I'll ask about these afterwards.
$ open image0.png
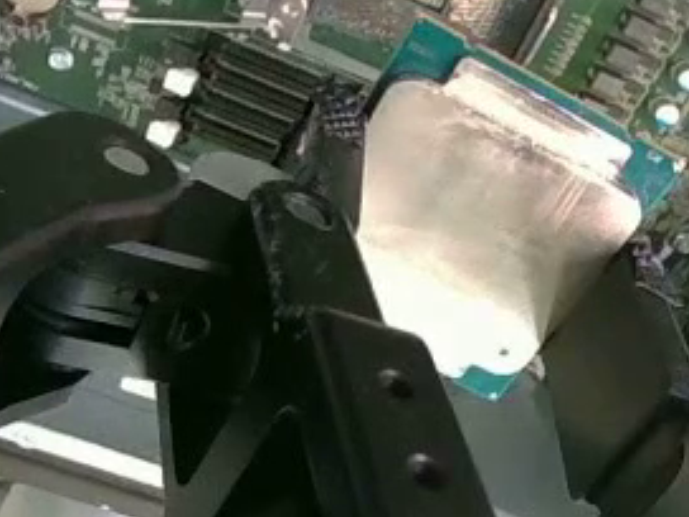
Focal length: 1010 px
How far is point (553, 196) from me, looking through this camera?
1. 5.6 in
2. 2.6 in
1

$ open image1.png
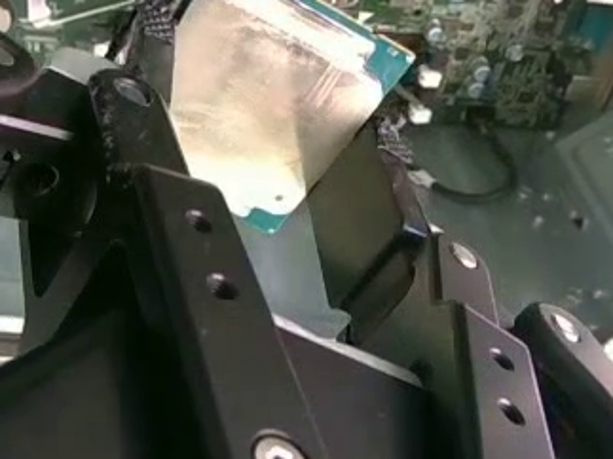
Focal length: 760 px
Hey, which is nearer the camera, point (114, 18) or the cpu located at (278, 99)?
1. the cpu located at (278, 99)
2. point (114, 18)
1

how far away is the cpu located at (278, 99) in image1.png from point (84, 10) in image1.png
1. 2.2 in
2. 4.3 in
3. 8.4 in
3

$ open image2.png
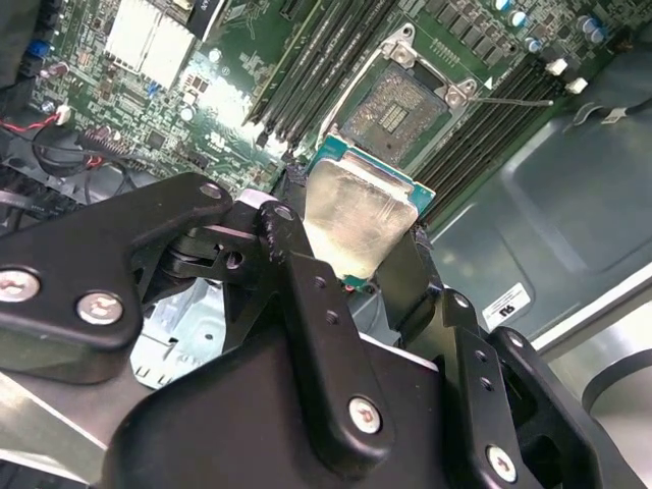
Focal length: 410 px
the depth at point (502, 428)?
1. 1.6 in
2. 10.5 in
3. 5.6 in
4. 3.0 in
4

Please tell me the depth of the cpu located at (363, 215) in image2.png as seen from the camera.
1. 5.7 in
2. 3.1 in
1

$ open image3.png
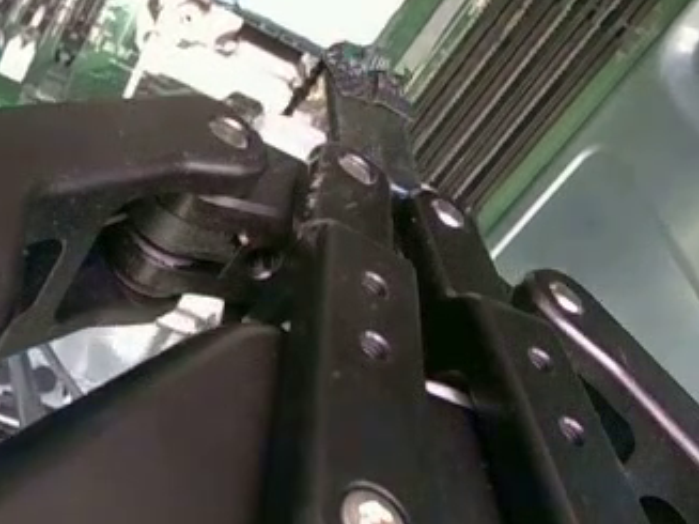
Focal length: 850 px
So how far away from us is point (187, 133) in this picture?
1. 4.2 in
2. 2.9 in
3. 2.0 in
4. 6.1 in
1

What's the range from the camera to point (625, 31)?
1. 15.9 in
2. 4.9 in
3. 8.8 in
3

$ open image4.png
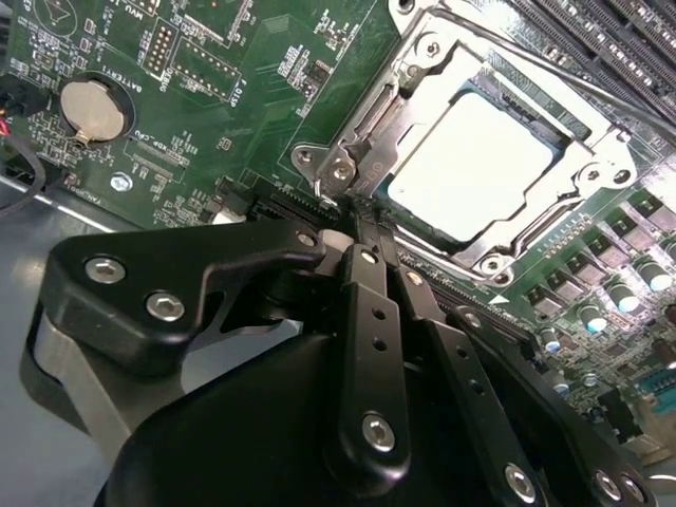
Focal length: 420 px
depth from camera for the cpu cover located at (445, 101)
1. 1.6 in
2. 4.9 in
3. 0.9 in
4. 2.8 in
2

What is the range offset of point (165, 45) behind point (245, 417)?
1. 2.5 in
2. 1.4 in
1

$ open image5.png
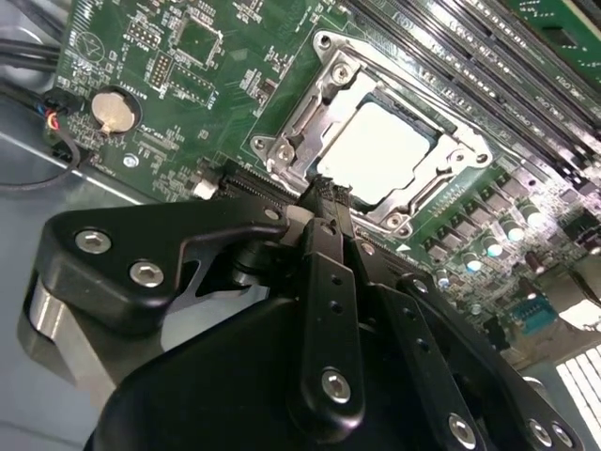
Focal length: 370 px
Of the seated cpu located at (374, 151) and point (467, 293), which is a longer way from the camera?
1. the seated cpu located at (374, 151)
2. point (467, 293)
2

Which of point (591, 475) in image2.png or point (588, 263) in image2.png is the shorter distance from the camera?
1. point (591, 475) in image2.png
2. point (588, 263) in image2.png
1

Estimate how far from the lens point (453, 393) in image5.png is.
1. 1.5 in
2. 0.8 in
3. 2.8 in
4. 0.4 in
3

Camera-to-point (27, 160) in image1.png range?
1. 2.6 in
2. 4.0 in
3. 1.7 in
2

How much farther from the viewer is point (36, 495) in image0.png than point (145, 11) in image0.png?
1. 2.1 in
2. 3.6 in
2

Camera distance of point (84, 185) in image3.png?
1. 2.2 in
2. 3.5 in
2

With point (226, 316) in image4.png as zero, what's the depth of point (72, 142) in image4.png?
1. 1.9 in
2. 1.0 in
1

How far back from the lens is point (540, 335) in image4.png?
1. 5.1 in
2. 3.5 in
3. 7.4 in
3

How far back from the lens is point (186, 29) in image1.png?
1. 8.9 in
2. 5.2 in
2

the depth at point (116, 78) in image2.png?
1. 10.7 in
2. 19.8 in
1

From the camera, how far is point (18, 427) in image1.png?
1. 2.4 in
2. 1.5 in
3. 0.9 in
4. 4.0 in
1

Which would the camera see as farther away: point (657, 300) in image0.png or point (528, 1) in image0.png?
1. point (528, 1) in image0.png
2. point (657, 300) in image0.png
1

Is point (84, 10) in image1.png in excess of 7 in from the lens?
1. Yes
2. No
1

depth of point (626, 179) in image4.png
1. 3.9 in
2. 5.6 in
2

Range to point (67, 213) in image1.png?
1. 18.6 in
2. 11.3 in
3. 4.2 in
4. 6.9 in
3

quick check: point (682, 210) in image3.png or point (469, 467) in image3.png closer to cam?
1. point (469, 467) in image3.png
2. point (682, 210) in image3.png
1

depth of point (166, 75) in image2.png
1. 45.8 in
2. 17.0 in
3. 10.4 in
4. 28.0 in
3

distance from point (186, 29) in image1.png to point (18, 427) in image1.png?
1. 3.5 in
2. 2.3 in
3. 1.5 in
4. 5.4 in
1

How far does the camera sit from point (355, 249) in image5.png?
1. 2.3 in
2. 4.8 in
2

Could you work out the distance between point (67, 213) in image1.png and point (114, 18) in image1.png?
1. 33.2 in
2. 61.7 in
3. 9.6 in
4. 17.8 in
3

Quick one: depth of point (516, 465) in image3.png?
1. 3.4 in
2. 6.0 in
1

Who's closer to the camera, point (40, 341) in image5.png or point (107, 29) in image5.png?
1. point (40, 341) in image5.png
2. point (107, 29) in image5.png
1

